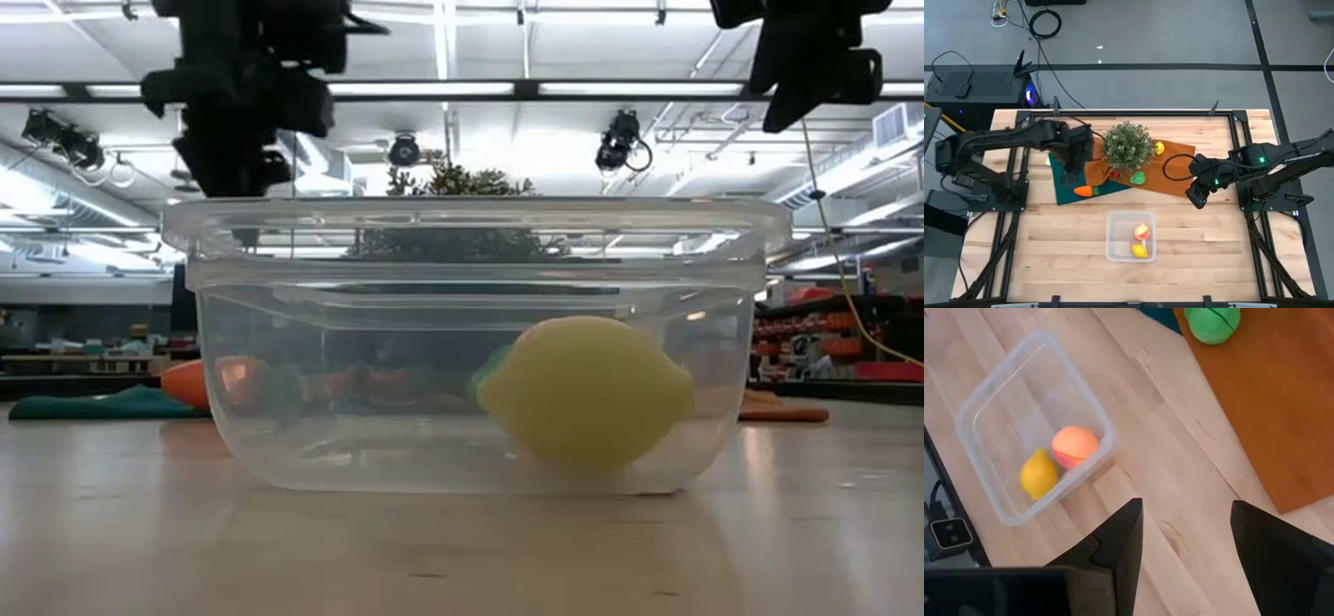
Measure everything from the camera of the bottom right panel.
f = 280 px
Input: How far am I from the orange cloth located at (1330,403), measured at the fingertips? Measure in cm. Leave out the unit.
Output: 23.0
